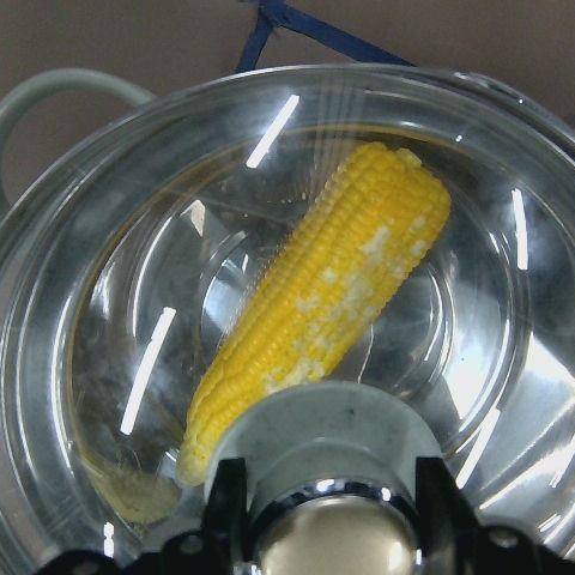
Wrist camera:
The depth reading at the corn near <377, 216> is 0.216 meters.
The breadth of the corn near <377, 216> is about 0.047 meters.
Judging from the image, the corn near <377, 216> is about 0.171 meters long.
